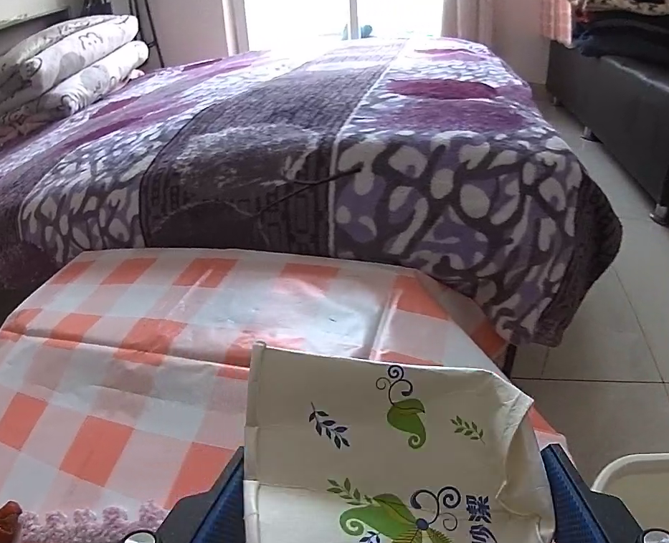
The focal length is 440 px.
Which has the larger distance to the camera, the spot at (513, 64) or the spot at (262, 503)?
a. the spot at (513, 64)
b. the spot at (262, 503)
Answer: a
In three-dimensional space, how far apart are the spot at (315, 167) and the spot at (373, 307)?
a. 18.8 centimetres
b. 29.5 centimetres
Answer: a
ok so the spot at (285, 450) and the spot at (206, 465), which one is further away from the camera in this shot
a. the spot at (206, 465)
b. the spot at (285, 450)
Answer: a
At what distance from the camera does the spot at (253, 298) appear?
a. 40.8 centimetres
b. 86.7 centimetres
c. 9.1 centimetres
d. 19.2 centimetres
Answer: a
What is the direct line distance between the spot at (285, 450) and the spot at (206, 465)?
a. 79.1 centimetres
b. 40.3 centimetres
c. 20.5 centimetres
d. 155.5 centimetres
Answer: c
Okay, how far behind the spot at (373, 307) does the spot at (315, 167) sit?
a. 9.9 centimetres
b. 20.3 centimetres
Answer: a
